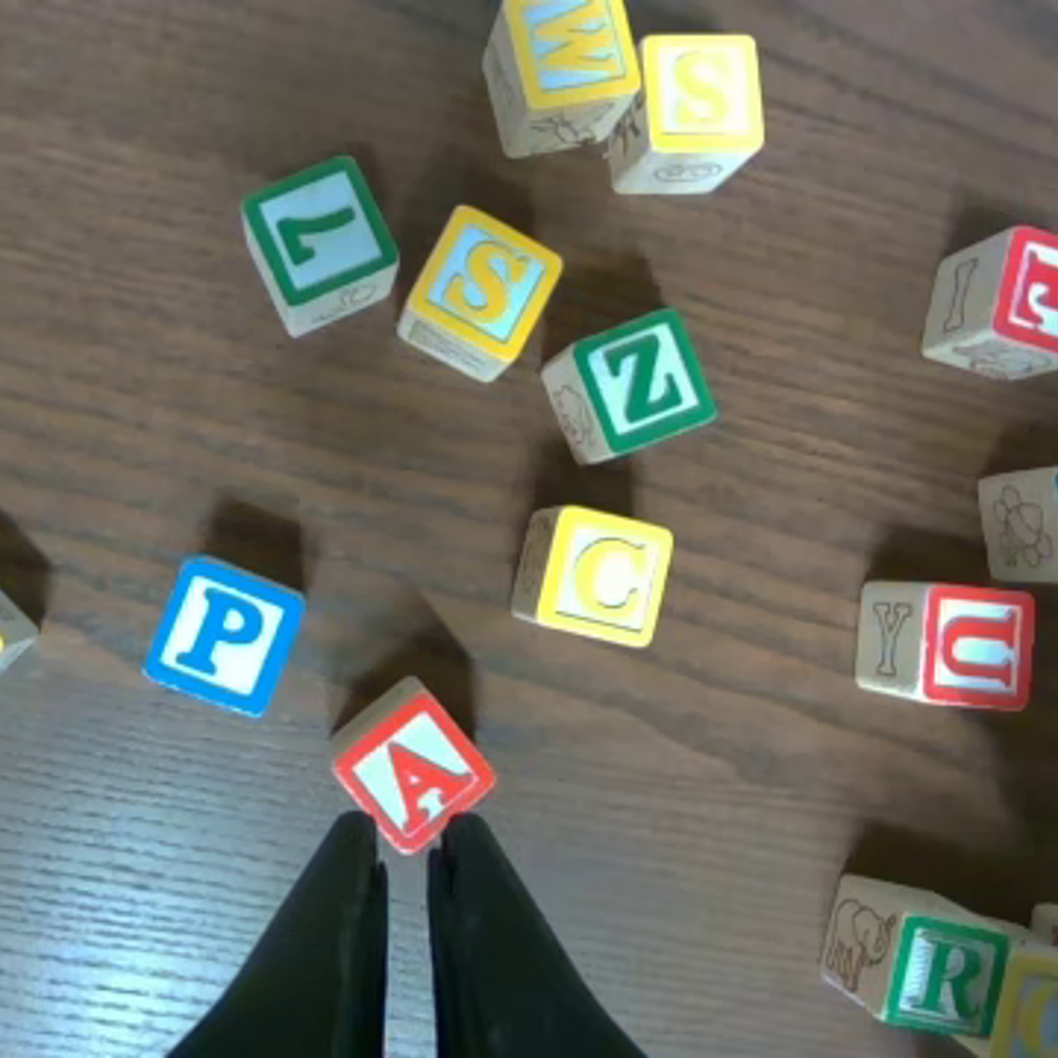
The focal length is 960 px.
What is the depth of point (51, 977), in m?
0.247
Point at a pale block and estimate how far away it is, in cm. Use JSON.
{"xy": [692, 130], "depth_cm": 23.8}
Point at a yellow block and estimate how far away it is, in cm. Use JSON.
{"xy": [703, 69], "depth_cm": 23.9}
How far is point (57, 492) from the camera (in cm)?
25.0
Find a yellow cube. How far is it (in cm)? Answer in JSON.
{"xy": [592, 568], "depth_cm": 23.2}
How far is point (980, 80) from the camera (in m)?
0.279
